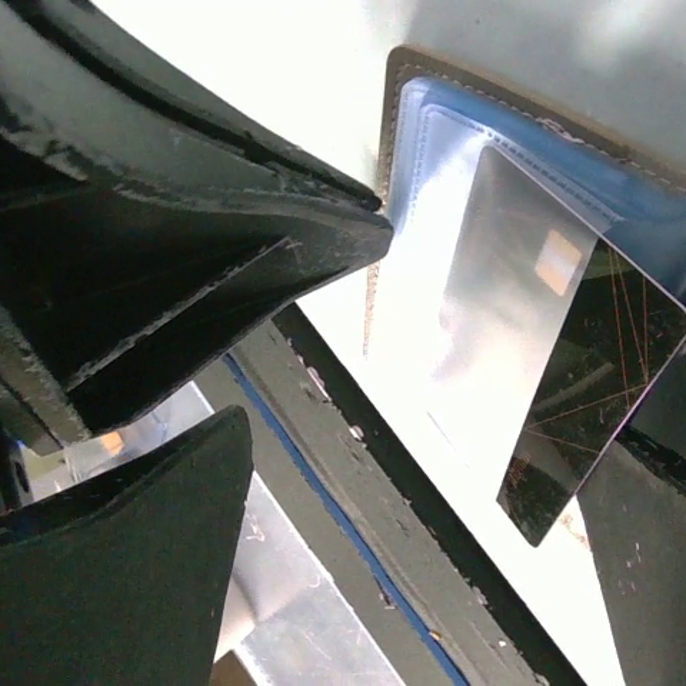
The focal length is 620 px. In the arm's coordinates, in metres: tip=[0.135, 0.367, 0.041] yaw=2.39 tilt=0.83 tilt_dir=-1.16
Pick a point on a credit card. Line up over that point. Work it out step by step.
Credit card: at (568, 358)
Where the gripper would land: (455, 388)
Offset right in the image ≈ 0.031 m
Offset up in the image ≈ 0.027 m
Image right, in the arm's axes = (cos(yaw), sin(yaw)) = (cos(2.39), sin(2.39)) = (-0.731, 0.683)
Image up, in the arm's axes = (-sin(yaw), cos(yaw)) = (-0.683, -0.731)
Move = offset right · image right + offset up · image up = 0.031 · (-0.731, 0.683) + 0.027 · (-0.683, -0.731) = (-0.041, 0.001) m
Target = tip + move = (0.135, 0.367) + (-0.041, 0.001) = (0.094, 0.368) m
Distance to move = √((-0.041)² + 0.001²) = 0.041 m
Already lined up (within 0.02 m)? 0.041 ≥ 0.02, so no
